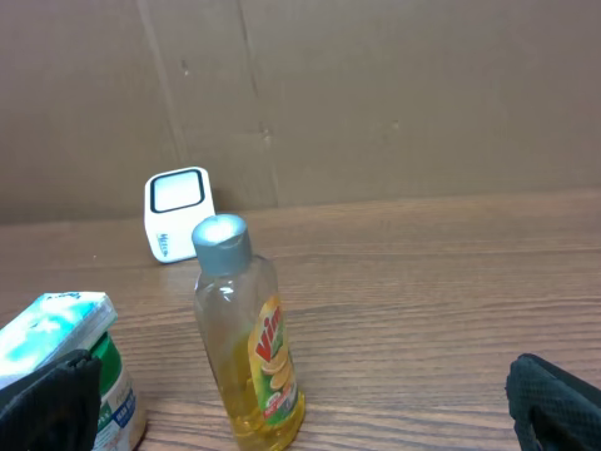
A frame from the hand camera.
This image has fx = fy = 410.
Tell me how much more distant point 45,118 is than point 344,94.
Answer:
Depth difference is 12 centimetres.
need distance point 336,377 to point 63,302
Answer:
roughly 21 centimetres
Work out which of point 70,84 and point 63,302 is closer to the camera.
Answer:
I'd say point 63,302.
